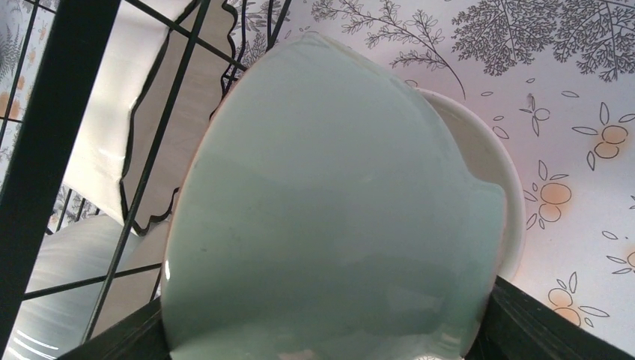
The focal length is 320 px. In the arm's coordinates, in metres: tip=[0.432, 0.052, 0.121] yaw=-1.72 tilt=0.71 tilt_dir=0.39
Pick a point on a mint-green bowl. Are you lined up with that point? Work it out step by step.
Mint-green bowl: at (330, 202)
Where the gripper would land, going straight down: (325, 297)
Offset right in the picture ≈ 0.012 m
Offset up in the picture ≈ 0.025 m
Picture right, in the arm's axes = (cos(yaw), sin(yaw)) = (cos(-1.72), sin(-1.72)) = (-0.149, -0.989)
Picture up, in the arm's axes = (-sin(yaw), cos(yaw)) = (0.989, -0.149)
Move = offset right * picture right + offset up * picture up = 0.012 * (-0.149, -0.989) + 0.025 * (0.989, -0.149) = (0.023, -0.016) m
Target = tip + move = (0.432, 0.052) + (0.023, -0.016) = (0.455, 0.036) m
Length of the move = sqrt(0.023^2 + (-0.016)^2) = 0.028 m
Lined up (within 0.02 m)? 0.028 >= 0.02, so no
